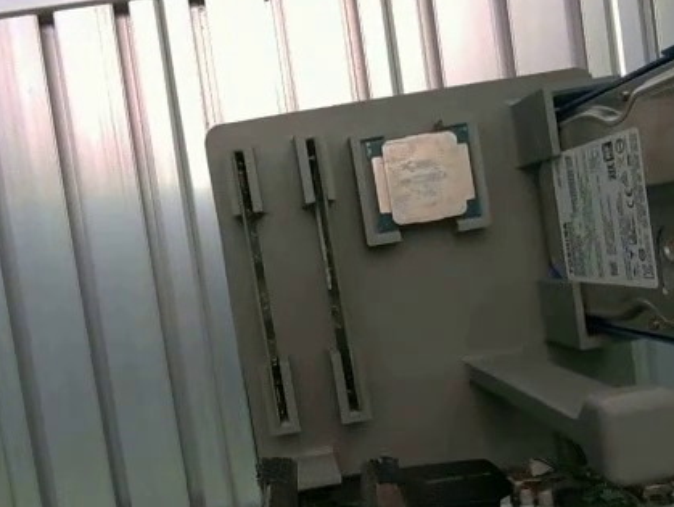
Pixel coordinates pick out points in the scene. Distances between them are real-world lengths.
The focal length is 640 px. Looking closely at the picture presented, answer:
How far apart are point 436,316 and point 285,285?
8.1cm

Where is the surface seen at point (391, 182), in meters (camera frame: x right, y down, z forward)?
(0.027, -0.035, 0.322)

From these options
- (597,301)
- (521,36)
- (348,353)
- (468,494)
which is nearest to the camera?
(468,494)

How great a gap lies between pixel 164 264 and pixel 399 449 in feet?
0.519

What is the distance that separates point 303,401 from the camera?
0.327 m

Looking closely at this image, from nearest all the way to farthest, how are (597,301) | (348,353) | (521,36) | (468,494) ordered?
(468,494) → (597,301) → (348,353) → (521,36)

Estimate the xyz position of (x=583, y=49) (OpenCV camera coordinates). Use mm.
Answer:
(132, -110, 356)

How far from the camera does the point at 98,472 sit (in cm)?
32.6

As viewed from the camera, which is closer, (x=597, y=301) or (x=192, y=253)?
(x=597, y=301)

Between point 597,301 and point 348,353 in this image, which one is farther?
point 348,353

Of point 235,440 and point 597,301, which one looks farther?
point 235,440

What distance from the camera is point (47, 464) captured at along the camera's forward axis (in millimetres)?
323

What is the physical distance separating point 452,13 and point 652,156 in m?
0.151

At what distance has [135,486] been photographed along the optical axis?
0.328 metres

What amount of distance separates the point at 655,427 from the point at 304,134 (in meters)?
0.191

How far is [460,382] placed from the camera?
1.109ft

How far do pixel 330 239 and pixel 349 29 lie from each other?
117 millimetres

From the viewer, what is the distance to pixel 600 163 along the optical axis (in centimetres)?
27.5

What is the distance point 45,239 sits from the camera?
0.325 m

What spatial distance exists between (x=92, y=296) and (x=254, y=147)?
0.117 m

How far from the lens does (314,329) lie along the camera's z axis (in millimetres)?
330

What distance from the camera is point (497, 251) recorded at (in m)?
0.341

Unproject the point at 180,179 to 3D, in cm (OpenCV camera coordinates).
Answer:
(-8.3, -3.9, 33.3)
